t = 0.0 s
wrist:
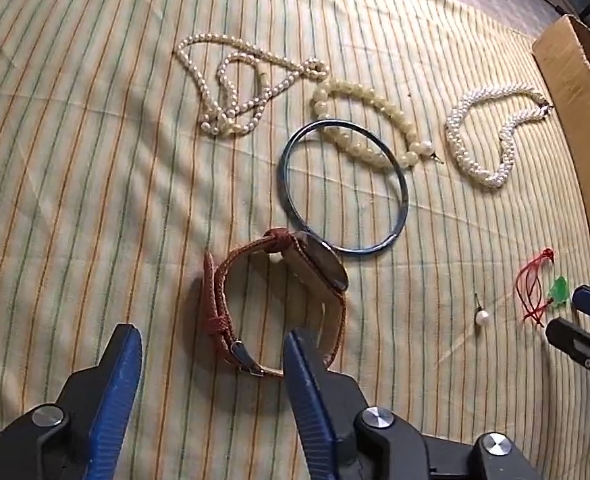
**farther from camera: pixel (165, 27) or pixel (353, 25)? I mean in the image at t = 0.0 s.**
Of the two, pixel (165, 27) and pixel (353, 25), the farther is pixel (353, 25).

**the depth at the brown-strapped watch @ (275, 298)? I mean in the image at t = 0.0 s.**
The depth of the brown-strapped watch @ (275, 298) is 0.175 metres.

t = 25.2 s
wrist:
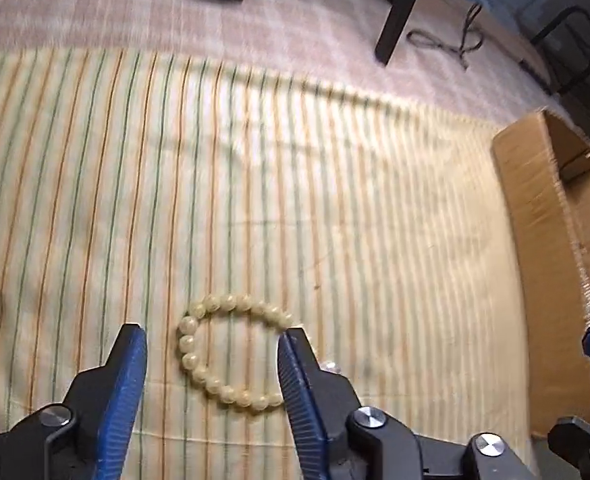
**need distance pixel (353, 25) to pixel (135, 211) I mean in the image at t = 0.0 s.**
As the crow flies, pixel (353, 25) to pixel (135, 211) is 0.195 metres.

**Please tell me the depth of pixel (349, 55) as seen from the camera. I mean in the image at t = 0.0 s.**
The z-distance from the camera to pixel (349, 55) is 0.242 metres.

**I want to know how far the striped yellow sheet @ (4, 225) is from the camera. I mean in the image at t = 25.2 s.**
The estimated depth of the striped yellow sheet @ (4, 225) from the camera is 0.146 metres.

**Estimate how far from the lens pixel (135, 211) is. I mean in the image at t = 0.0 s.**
Pixel (135, 211) has a depth from the camera of 0.162 metres.

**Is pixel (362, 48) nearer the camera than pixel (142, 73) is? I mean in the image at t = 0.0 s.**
no

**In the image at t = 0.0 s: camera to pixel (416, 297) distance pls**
Relative to the camera, pixel (416, 297) sits at a depth of 0.202 metres.

